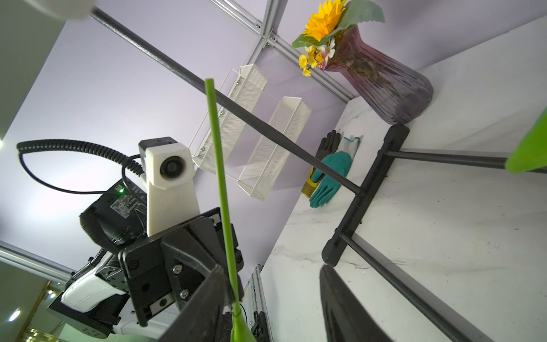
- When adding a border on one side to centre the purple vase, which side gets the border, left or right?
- right
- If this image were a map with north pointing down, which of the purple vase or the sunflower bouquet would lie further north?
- the purple vase
